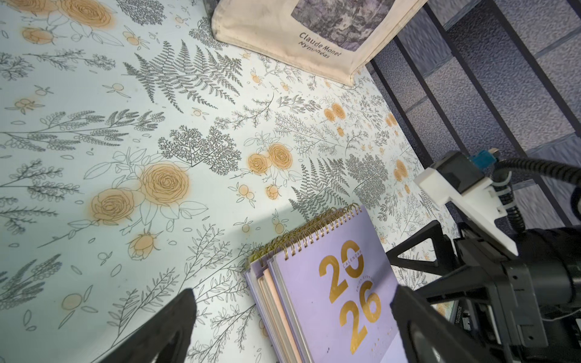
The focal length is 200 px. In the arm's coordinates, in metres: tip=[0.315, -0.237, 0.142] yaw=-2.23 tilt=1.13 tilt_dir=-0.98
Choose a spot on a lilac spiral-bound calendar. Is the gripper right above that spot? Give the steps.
Lilac spiral-bound calendar: pixel (331, 320)
Where the gripper would land: (218, 306)
Gap right in the picture ≈ 0.084 m
Gap up in the picture ≈ -0.011 m
Picture right, in the arm's axes = (cos(yaw), sin(yaw)) = (cos(-2.23), sin(-2.23)) = (-0.612, -0.790)
Picture up, in the arm's axes = (-sin(yaw), cos(yaw)) = (0.790, -0.612)
Move = gap right × picture right + gap up × picture up = 0.084 × (-0.612, -0.790) + (-0.011) × (0.790, -0.612) = (-0.060, -0.060) m
Target = tip + move = (0.315, -0.237) + (-0.060, -0.060) = (0.255, -0.297) m
Distance to move = √((-0.060)² + (-0.060)²) = 0.085 m
Lined up (within 0.02 m)? 0.085 ≥ 0.02, so no
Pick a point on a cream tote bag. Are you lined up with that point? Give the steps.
Cream tote bag: pixel (325, 37)
Where the gripper would land: (218, 306)
Gap right in the picture ≈ 0.087 m
Gap up in the picture ≈ 0.382 m
Picture right, in the arm's axes = (cos(yaw), sin(yaw)) = (cos(-2.23), sin(-2.23)) = (-0.612, -0.790)
Picture up, in the arm's axes = (-sin(yaw), cos(yaw)) = (0.790, -0.612)
Move = gap right × picture right + gap up × picture up = 0.087 × (-0.612, -0.790) + 0.382 × (0.790, -0.612) = (0.249, -0.303) m
Target = tip + move = (0.315, -0.237) + (0.249, -0.303) = (0.564, -0.540) m
Distance to move = √(0.249² + (-0.303)²) = 0.392 m
Lined up (within 0.02 m)? 0.392 ≥ 0.02, so no
